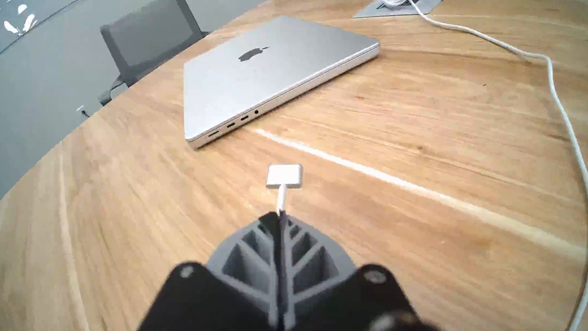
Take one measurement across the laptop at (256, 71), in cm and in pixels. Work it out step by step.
Actual size ≈ 22.0 cm
Opposite edges: (184, 109), (339, 28)
Size in the image = √((339 - 184)² + (109 - 28)²) = 175 px
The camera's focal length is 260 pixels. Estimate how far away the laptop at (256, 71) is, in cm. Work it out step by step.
Distance = focal length × actual size / size in the image = 260 × 22.0 / 175 = 32.7 cm
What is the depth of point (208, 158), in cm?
24.3
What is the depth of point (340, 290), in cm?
6.8
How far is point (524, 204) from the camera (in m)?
0.11
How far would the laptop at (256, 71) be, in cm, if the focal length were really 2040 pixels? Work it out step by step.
Distance = focal length × actual size / size in the image = 2040 × 22.0 / 175 = 256.5 cm
